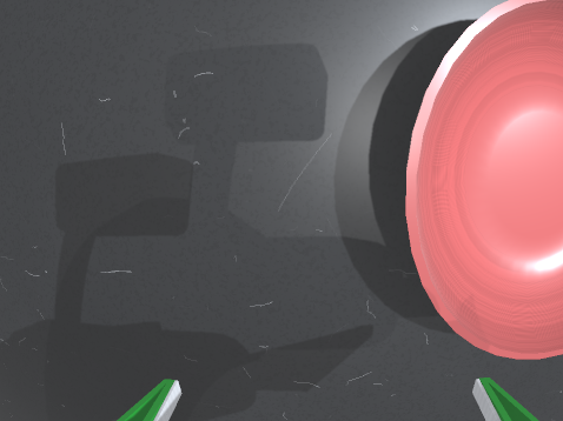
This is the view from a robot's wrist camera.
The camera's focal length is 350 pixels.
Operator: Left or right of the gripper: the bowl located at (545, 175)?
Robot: right
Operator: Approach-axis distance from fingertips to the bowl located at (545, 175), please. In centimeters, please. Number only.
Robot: 4.9
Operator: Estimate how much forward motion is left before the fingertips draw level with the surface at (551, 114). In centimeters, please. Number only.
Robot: 4.8
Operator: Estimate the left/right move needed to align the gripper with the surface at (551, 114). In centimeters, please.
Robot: 8.9 to the right
